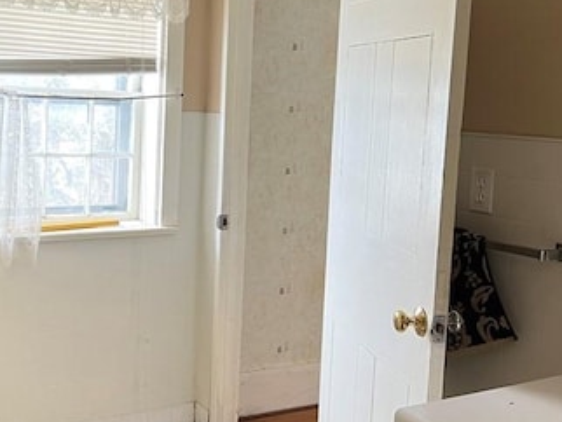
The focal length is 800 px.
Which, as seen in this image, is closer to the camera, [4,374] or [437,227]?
[437,227]

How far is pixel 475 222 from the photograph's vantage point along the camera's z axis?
2286mm

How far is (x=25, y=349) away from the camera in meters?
2.96

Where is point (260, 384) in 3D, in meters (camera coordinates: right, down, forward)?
(-0.10, 0.79, 3.71)

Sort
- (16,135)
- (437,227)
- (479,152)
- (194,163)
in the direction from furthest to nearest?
(194,163) > (16,135) > (479,152) > (437,227)

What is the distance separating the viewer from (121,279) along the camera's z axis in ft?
10.3

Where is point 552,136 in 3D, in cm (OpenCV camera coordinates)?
(67, -19, 209)

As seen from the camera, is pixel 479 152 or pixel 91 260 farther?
pixel 91 260

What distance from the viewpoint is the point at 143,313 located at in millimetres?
3246

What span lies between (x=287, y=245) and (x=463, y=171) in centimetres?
150

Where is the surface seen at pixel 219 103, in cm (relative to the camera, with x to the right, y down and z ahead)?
(-25, -43, 319)

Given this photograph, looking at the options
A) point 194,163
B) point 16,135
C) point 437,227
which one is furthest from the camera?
point 194,163

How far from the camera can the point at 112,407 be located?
10.6 feet

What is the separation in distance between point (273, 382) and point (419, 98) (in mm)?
2080

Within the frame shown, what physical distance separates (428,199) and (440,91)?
0.25 m

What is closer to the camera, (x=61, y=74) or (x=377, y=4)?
(x=377, y=4)

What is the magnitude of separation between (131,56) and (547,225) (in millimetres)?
1700

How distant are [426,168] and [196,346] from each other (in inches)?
69.6

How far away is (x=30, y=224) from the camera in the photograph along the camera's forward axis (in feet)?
9.25

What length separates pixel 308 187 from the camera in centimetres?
373

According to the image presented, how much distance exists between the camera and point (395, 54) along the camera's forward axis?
6.95 ft

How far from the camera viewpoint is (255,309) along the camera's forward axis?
3662 millimetres

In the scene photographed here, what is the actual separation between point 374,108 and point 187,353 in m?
1.60
